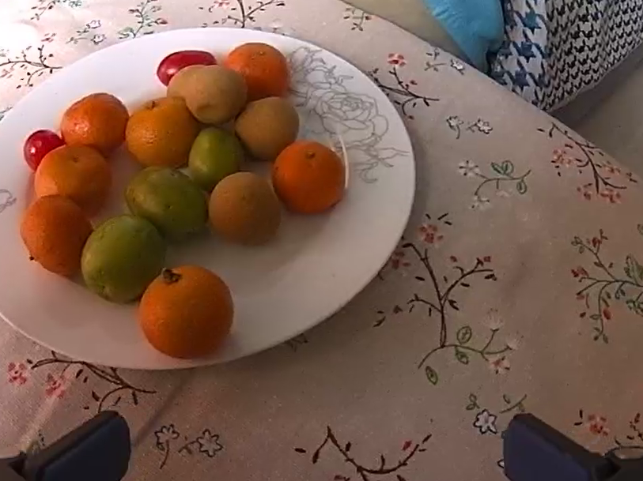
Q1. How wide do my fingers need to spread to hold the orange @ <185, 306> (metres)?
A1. 0.031

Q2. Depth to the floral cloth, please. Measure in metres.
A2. 0.237

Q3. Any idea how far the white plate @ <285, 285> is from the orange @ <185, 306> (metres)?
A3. 0.049

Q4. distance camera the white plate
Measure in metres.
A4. 0.220

